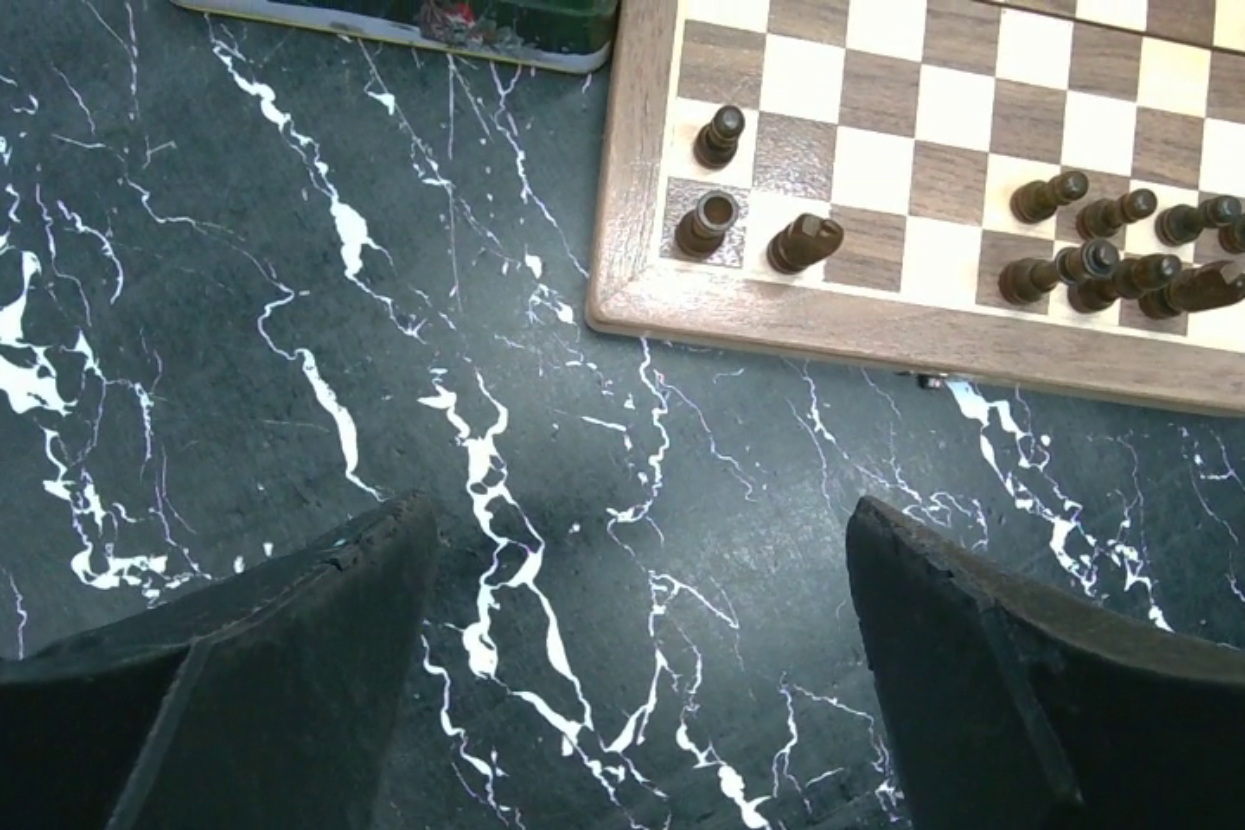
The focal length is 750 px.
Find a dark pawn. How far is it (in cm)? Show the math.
Pixel: (1038, 197)
Edge pixels: (1011, 210), (1088, 184)
Apparent size = sqrt((1088 - 1011)**2 + (210 - 184)**2) = 81 px
True size ~ 2.8 cm
Distance from the camera = focal length * true size / apparent size = 750 * 2.8 / 81 = 25.9 cm
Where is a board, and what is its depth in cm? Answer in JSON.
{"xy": [920, 102], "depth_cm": 28.2}
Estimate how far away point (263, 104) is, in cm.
27.5
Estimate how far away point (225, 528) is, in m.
0.27
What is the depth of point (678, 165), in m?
0.27
